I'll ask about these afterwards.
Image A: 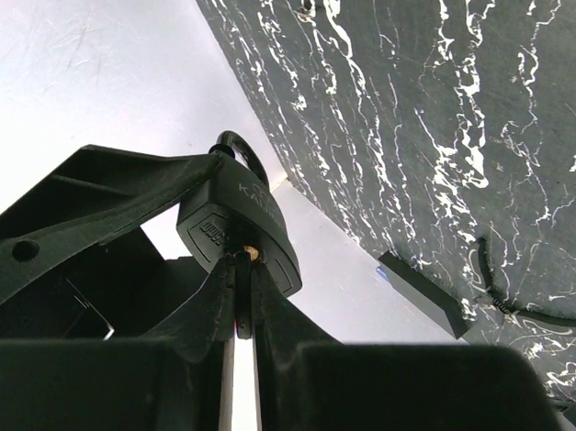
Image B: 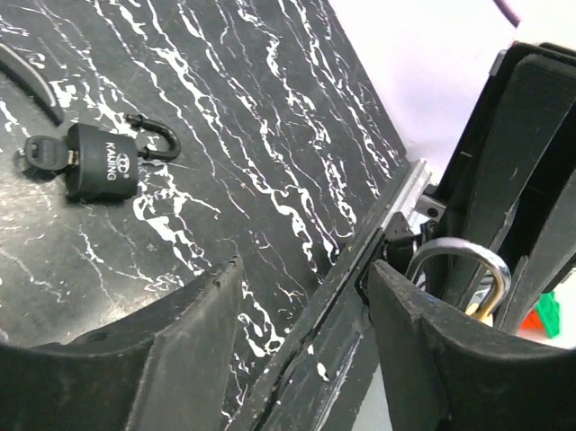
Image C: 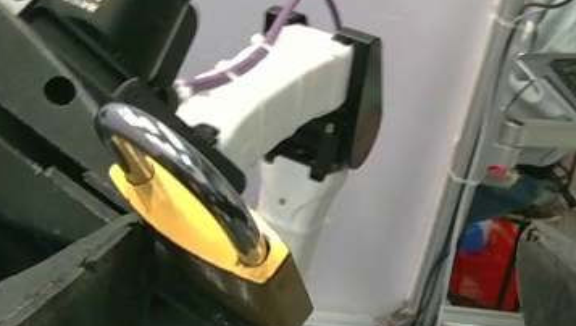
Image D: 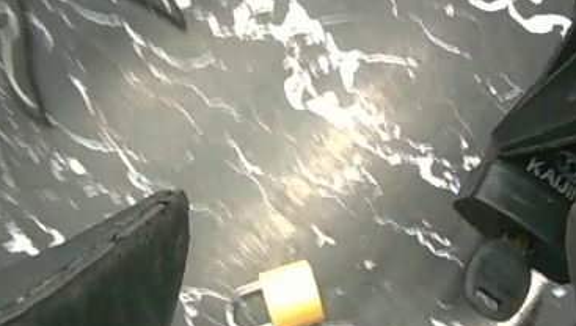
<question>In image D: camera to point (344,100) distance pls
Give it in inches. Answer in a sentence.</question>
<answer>The depth of point (344,100) is 18.0 in.</answer>
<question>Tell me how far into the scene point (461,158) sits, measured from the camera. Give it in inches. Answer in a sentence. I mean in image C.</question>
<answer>Point (461,158) sits 34.7 in from the camera.</answer>
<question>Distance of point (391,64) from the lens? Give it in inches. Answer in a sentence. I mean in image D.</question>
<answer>Relative to the camera, point (391,64) sits at a depth of 18.1 in.</answer>
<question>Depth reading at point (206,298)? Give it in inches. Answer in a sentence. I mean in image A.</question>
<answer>The range from the camera to point (206,298) is 3.9 in.</answer>
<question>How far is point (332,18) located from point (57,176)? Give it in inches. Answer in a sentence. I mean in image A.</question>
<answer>Measured in 3D, the distance from point (332,18) to point (57,176) is 11.5 in.</answer>
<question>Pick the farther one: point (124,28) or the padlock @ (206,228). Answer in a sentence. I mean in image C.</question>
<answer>Looking at point (124,28) and the padlock @ (206,228), the one further back is point (124,28).</answer>
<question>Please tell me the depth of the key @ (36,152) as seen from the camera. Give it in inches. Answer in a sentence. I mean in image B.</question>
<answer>The key @ (36,152) sits 11.5 in from the camera.</answer>
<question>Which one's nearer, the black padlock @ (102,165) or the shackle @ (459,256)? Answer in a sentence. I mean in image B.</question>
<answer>Of the black padlock @ (102,165) and the shackle @ (459,256), the shallower in depth is the shackle.</answer>
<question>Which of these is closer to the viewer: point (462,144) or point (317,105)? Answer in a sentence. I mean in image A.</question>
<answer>In the comparison between point (462,144) and point (317,105), the closer to the camera is point (462,144).</answer>
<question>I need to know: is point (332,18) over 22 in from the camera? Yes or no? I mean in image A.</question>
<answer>no</answer>
